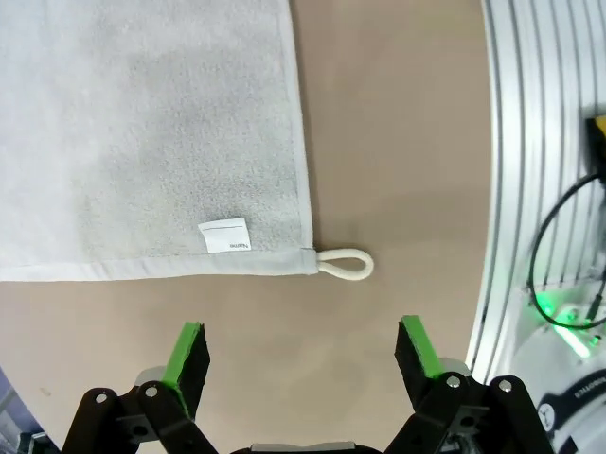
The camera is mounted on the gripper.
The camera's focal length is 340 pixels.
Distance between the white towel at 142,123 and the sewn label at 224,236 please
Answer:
9.4 centimetres.
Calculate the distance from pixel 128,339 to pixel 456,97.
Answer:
31.7 centimetres.
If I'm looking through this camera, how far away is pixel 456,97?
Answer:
17.9 centimetres.
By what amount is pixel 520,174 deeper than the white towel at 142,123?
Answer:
12.3 centimetres.
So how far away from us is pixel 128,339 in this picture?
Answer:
27.3 centimetres.
